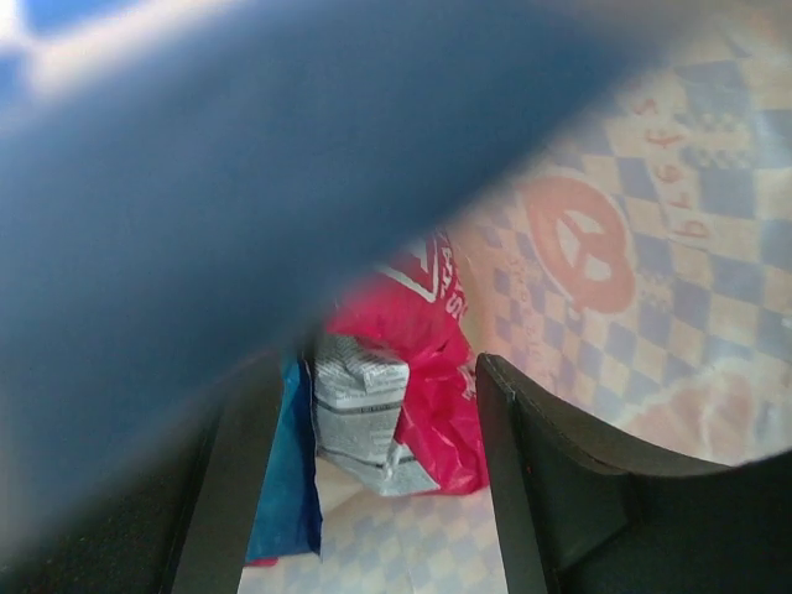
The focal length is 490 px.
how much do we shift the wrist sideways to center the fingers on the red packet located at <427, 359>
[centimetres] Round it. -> 2 cm right, more or less.
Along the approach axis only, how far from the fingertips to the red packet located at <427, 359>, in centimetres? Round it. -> The red packet located at <427, 359>: 4 cm.
